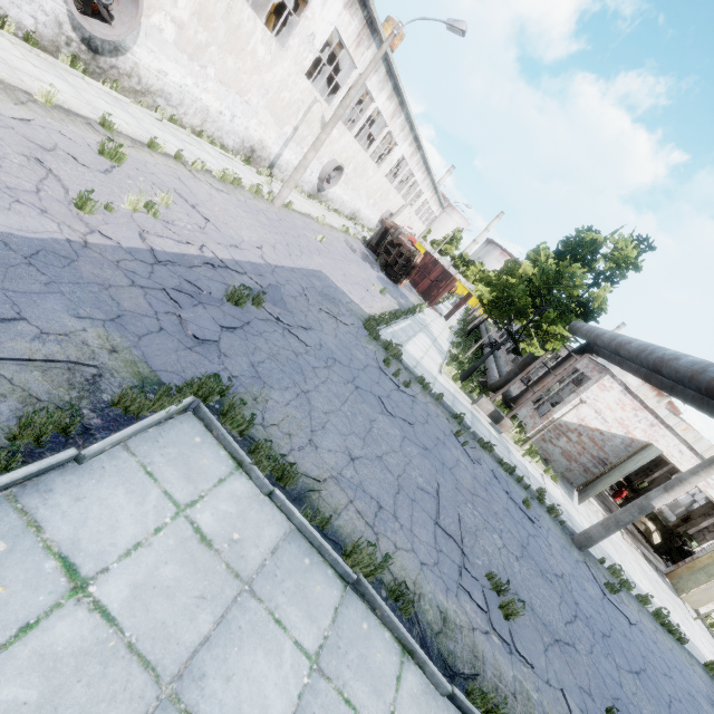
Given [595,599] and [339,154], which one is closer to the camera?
[595,599]

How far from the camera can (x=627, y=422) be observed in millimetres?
16406

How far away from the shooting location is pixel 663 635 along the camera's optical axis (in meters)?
11.1

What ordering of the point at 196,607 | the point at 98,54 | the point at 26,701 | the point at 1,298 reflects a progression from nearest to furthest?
1. the point at 26,701
2. the point at 196,607
3. the point at 1,298
4. the point at 98,54

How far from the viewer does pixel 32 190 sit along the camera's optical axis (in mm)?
5793

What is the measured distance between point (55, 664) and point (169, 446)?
203cm

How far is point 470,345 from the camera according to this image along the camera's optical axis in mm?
27641

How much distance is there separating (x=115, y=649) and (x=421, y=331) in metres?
18.4

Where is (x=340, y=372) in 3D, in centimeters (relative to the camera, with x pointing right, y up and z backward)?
(-40, -37, -884)

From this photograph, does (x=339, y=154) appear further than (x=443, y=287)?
No

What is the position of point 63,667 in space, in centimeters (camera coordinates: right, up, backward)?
(-198, -210, -241)

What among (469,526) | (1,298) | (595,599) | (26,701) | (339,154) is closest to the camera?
(26,701)

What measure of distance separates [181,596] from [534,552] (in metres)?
8.83

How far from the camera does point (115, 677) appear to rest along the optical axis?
2.54m

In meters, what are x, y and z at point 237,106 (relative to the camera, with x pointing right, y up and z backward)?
(-5.77, 12.05, -17.17)

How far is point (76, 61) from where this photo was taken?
37.5 ft

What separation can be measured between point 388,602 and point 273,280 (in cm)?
822

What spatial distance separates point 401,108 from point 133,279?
1176 inches

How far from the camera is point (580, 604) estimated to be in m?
8.64

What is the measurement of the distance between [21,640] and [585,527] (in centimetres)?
1671

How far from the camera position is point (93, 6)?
15.8 metres

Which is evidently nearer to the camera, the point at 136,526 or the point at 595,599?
the point at 136,526

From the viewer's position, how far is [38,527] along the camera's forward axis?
9.33 ft
